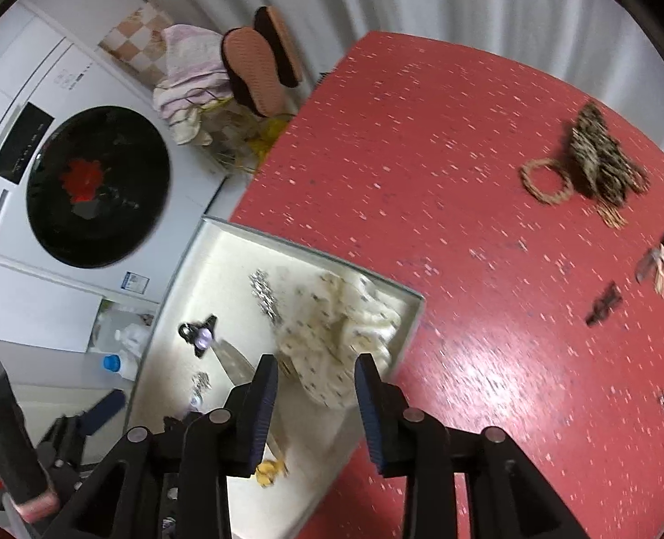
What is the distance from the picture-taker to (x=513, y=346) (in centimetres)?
17.7

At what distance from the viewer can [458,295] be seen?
20.1cm

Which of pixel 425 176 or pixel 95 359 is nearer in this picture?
pixel 425 176

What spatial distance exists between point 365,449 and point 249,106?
0.680 meters

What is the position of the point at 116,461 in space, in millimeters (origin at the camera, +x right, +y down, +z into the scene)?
(-58, 51, 45)

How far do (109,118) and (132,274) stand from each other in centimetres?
54.4

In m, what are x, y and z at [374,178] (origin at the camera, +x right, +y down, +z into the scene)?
(0.040, -0.085, 0.251)

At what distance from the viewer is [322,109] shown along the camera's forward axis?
0.972ft

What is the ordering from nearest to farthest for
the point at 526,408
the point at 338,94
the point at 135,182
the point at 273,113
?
the point at 526,408
the point at 338,94
the point at 273,113
the point at 135,182

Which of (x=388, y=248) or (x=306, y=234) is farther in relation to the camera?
(x=306, y=234)

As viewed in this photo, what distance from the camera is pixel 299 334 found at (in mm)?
185

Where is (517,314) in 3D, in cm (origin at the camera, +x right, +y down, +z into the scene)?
(14.6, 3.1, 18.3)

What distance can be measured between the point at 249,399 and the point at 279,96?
25.82 inches

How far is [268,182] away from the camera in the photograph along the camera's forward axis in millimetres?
282

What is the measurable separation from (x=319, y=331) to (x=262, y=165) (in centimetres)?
20.1

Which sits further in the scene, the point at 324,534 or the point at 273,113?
the point at 273,113

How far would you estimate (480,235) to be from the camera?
209 millimetres

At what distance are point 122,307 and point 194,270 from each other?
877 mm

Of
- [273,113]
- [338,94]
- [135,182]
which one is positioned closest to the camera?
[338,94]

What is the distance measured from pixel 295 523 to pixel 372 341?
186mm

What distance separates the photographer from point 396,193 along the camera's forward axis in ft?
0.788

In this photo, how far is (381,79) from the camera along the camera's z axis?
0.291m

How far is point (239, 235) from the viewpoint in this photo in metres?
0.261
